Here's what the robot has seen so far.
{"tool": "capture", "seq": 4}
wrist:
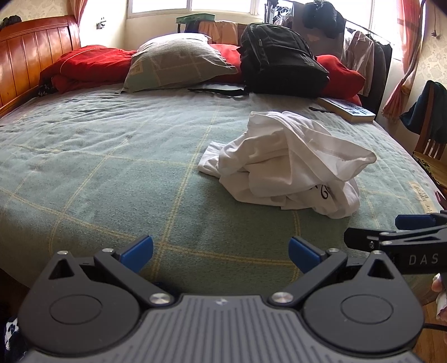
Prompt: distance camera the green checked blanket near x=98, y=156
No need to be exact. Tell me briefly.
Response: Approximately 33 centimetres.

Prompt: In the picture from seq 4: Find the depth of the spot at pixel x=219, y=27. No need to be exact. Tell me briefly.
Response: Close to 148 centimetres.

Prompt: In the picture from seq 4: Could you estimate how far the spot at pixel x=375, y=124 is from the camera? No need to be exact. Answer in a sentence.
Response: I'd say 72 centimetres.

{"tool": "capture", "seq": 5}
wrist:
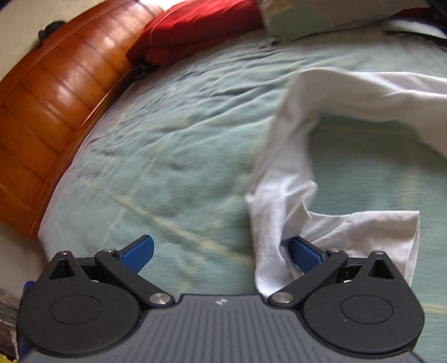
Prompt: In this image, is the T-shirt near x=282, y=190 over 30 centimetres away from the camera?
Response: No.

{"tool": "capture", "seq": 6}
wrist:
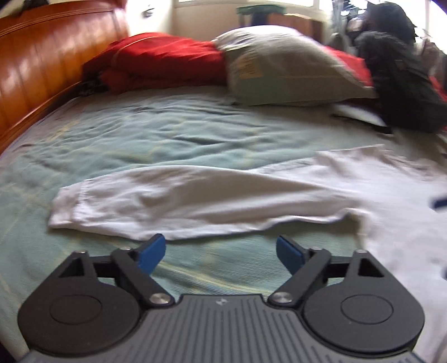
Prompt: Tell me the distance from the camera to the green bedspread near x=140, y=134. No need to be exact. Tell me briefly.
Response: About 35 centimetres.

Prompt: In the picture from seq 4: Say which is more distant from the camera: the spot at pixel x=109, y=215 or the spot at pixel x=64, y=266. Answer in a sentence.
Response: I'd go with the spot at pixel x=109, y=215.

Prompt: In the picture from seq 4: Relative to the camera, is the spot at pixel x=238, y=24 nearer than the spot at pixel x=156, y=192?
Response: No.

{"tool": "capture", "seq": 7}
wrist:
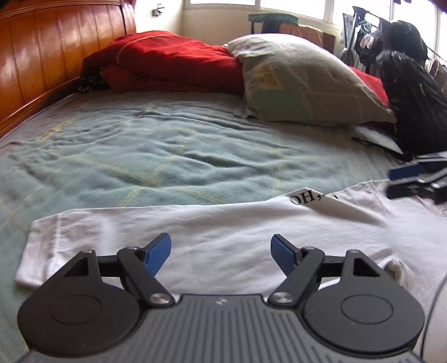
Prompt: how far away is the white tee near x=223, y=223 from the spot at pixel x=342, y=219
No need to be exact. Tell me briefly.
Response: Approximately 15 centimetres.

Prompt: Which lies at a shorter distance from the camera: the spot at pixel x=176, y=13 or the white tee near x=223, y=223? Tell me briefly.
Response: The white tee near x=223, y=223, by the look of it.

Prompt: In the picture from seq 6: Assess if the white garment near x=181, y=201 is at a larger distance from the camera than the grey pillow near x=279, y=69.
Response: No.

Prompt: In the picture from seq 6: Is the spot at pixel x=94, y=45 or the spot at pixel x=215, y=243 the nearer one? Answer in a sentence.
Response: The spot at pixel x=215, y=243 is nearer.

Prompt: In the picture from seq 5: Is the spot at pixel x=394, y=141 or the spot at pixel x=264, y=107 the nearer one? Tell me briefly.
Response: The spot at pixel x=394, y=141, by the look of it.

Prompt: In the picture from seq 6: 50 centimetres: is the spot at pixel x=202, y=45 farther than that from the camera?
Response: Yes.

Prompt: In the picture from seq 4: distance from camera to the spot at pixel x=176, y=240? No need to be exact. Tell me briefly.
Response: About 23 centimetres.

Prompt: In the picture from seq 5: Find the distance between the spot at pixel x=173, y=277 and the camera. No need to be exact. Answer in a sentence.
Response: I'd say 17 centimetres.

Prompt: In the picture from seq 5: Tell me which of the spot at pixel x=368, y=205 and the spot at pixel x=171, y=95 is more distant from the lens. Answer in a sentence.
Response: The more distant is the spot at pixel x=171, y=95.

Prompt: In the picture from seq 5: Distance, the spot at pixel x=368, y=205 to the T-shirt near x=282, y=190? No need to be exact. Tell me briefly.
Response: approx 7 centimetres

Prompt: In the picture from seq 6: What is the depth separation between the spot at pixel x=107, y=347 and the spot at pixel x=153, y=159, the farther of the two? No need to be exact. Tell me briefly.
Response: About 25 centimetres.

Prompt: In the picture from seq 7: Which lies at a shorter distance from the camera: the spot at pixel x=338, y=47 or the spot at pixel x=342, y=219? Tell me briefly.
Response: The spot at pixel x=342, y=219, by the look of it.

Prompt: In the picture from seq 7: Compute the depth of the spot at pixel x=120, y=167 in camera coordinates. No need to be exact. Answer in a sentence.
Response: Its depth is about 27 centimetres.

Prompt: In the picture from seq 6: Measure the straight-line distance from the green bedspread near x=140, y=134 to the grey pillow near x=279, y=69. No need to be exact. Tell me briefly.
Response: Around 37 centimetres.

